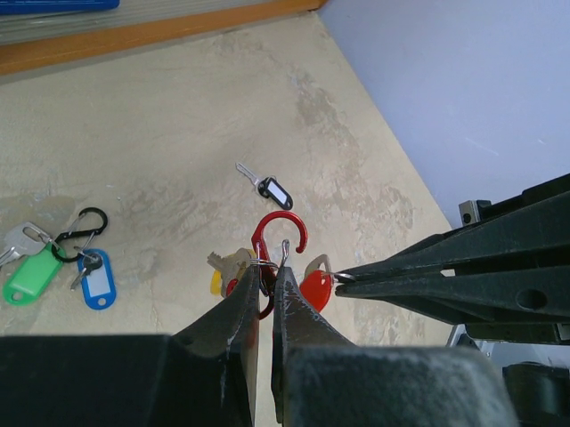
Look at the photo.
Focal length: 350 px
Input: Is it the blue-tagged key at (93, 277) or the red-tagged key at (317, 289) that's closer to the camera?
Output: The red-tagged key
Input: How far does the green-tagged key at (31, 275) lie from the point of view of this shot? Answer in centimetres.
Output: 25 centimetres
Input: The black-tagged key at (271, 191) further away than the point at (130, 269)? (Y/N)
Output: Y
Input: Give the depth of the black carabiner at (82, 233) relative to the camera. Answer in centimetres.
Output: 27 centimetres
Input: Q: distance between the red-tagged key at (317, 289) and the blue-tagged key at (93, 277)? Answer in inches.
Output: 8 inches
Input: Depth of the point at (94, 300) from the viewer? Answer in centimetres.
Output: 27 centimetres
